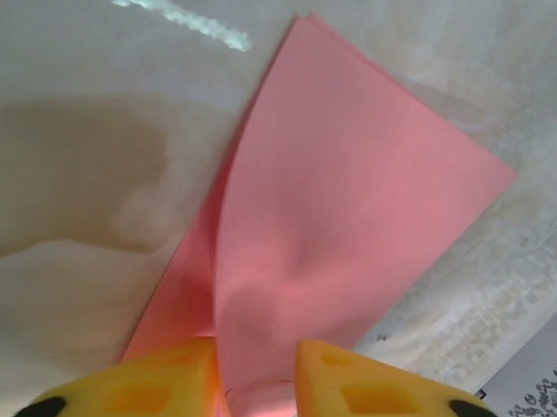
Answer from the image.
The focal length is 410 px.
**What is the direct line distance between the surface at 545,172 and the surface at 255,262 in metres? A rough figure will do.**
The 3D distance between the surface at 545,172 and the surface at 255,262 comes to 0.14 m.

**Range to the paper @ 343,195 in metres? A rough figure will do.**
The paper @ 343,195 appears at a camera distance of 0.10 m.

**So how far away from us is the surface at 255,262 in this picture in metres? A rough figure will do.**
The distance from the camera to the surface at 255,262 is 0.09 m.

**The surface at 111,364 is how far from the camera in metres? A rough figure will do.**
From the lens, the surface at 111,364 is about 0.09 m away.

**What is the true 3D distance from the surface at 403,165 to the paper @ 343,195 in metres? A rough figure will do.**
The direct distance between the surface at 403,165 and the paper @ 343,195 works out to 0.02 m.

